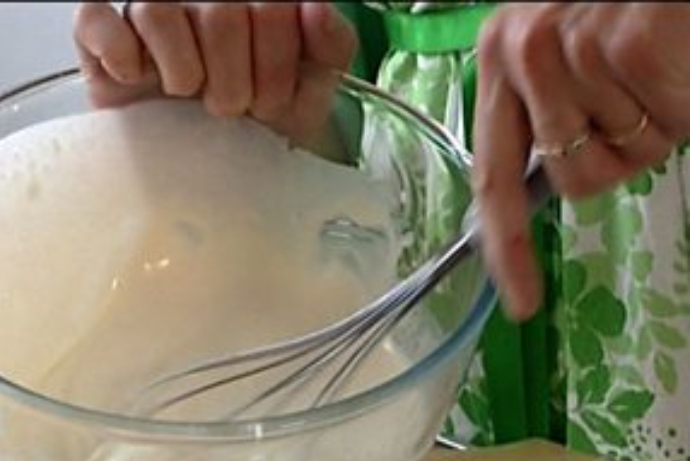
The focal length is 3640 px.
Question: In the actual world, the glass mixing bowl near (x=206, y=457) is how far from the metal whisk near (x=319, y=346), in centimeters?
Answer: 9cm

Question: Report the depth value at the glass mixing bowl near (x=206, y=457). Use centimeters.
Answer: 130cm

